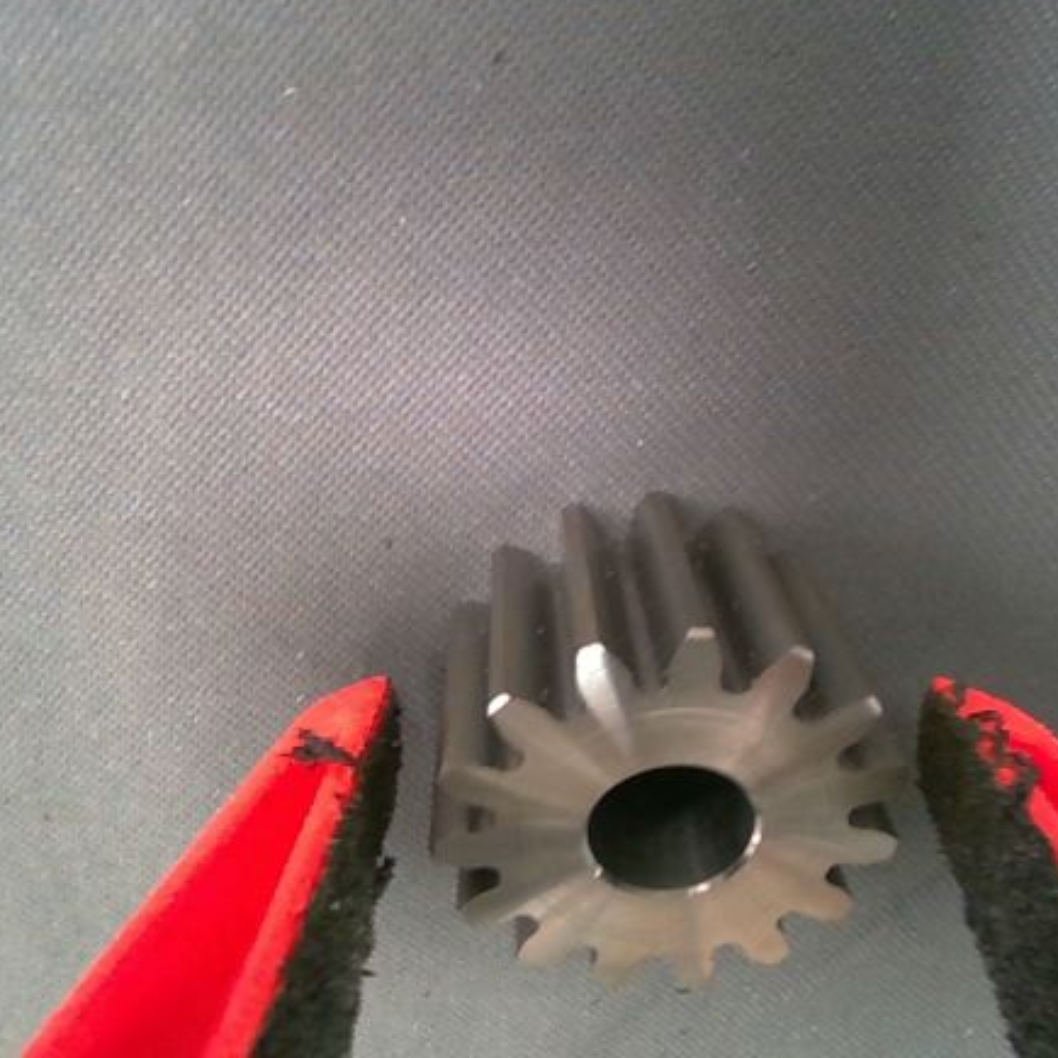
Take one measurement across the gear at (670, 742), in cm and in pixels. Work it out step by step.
Real size ≈ 4.0 cm
Edge pixels: (445, 721), (900, 764)
Size in the image = sqrt((900 - 445)^2 + (764 - 721)^2) = 457 px
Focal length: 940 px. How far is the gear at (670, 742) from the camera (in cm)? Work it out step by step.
Depth = focal length * real size / size in the image = 940 * 4.0 / 457 = 8.2 cm
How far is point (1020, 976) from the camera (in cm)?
7.4
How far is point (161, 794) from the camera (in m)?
0.107
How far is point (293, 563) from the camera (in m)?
0.096
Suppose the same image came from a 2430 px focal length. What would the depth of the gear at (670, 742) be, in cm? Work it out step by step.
Depth = focal length * real size / size in the image = 2430 * 4.0 / 457 = 21.3 cm
